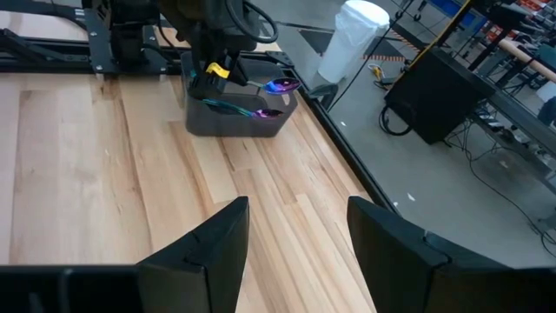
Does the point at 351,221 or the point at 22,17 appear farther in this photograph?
the point at 22,17

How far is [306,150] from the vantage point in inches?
22.28

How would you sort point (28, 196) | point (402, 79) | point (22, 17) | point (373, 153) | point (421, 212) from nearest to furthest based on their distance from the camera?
point (28, 196)
point (22, 17)
point (421, 212)
point (373, 153)
point (402, 79)

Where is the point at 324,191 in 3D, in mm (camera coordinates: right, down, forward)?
(88, 61, 512)

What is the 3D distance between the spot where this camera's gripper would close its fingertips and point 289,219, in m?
0.348

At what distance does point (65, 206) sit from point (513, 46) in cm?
273.6

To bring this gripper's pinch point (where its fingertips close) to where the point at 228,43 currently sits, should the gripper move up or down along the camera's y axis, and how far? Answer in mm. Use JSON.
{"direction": "up", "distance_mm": 182}

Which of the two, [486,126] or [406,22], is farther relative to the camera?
[406,22]

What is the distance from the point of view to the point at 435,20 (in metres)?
3.986

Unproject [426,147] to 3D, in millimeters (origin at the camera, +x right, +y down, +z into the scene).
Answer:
(1265, -90, 2370)

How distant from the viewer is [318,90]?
66.0 centimetres

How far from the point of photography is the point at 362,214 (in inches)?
3.62

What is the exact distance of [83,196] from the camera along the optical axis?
36.4 cm

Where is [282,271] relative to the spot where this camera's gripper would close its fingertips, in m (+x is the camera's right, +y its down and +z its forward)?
(-0.001, 0.139, 0.281)

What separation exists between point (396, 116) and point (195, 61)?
236.2 cm

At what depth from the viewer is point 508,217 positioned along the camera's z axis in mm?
2132

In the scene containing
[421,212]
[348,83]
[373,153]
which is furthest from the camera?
[348,83]

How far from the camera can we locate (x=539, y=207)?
2363 millimetres

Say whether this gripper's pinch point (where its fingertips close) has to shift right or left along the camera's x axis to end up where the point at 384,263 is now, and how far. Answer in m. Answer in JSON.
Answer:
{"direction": "right", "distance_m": 0.020}

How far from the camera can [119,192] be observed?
38.3cm

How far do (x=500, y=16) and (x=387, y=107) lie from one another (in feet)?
3.815

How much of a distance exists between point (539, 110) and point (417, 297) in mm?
2927

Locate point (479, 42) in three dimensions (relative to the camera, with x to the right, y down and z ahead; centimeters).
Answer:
(194.7, -110.4, 267.1)

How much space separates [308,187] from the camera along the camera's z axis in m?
0.505

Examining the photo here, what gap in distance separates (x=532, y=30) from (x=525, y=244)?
65.19 inches

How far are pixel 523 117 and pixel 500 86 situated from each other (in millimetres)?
418

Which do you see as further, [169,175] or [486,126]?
[486,126]
